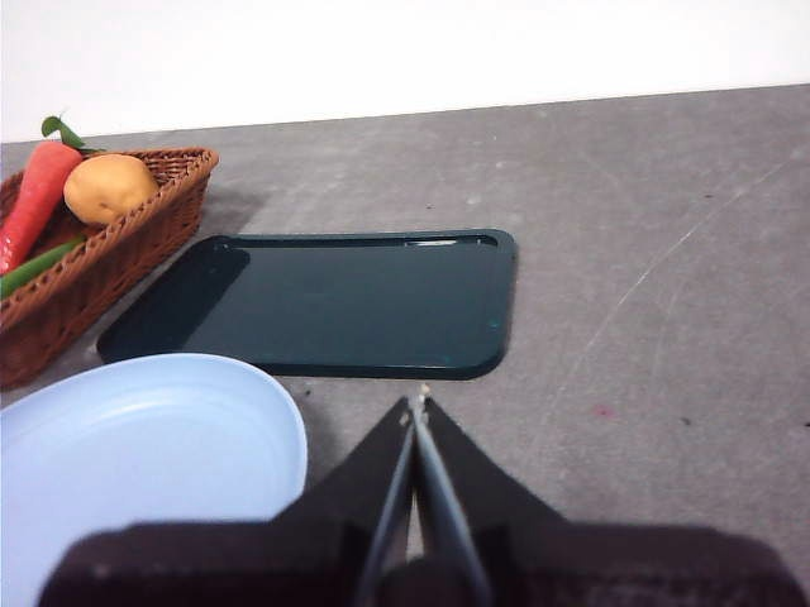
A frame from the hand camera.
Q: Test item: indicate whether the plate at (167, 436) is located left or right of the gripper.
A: Left.
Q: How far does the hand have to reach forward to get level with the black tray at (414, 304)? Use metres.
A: About 0.233 m.
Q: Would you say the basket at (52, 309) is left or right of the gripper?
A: Left.
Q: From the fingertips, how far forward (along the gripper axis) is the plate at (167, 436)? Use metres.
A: About 0.145 m.
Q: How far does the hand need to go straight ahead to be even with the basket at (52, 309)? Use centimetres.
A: About 21.1 cm.
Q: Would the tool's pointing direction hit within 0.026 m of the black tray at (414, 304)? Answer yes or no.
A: No.
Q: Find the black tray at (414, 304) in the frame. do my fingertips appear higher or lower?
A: Lower.
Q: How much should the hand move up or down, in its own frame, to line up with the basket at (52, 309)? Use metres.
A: Down: 0.059 m.
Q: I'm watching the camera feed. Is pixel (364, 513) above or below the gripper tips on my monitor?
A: Below.
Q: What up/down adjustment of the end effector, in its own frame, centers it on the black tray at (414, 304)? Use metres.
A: Down: 0.065 m.
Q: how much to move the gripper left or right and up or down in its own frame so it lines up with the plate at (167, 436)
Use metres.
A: Left: 0.132 m, then down: 0.106 m.
